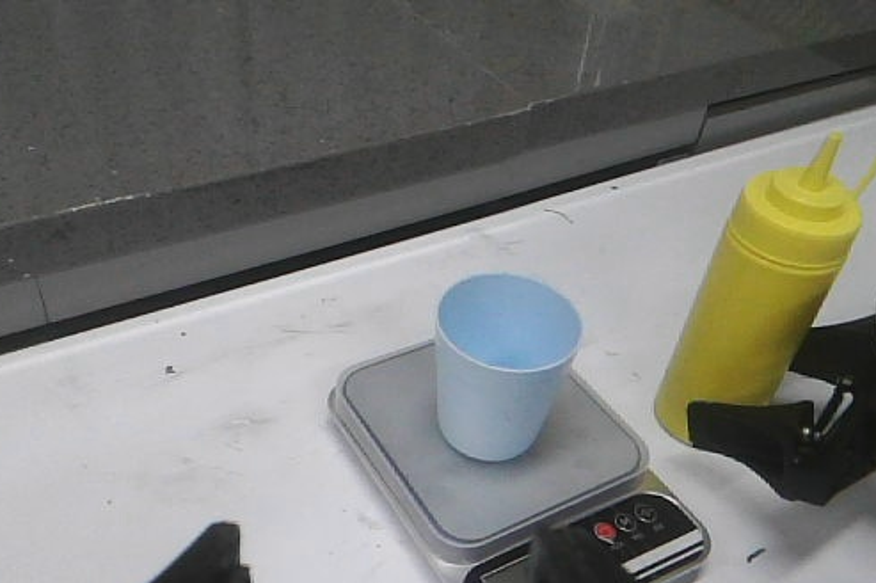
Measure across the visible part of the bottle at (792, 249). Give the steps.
Real size ≈ 6.1 cm
Opposite edges: (730, 218), (839, 273)
Size in the image = √((839 - 730)² + (273 - 218)²) = 122 px
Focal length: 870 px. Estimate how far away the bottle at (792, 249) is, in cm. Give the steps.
Distance = focal length · real size / size in the image = 870 · 6.1 / 122 = 43.5 cm
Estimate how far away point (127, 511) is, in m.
0.486
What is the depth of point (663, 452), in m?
0.536
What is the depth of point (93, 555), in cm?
46.4
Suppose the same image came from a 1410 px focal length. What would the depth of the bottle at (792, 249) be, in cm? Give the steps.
Distance = focal length · real size / size in the image = 1410 · 6.1 / 122 = 70.5 cm
